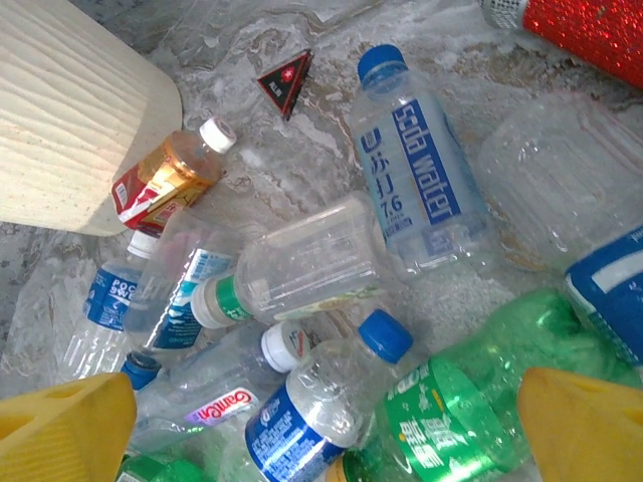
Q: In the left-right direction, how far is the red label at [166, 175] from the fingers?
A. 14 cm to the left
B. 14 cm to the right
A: A.
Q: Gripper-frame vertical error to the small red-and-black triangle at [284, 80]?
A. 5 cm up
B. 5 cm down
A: A.
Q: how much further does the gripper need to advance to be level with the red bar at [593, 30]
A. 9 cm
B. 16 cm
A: B.
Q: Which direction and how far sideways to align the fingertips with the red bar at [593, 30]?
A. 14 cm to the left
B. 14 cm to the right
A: B.
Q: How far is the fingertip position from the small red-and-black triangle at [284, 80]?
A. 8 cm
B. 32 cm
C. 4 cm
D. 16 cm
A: B.
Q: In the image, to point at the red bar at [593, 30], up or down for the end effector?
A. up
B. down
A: A.
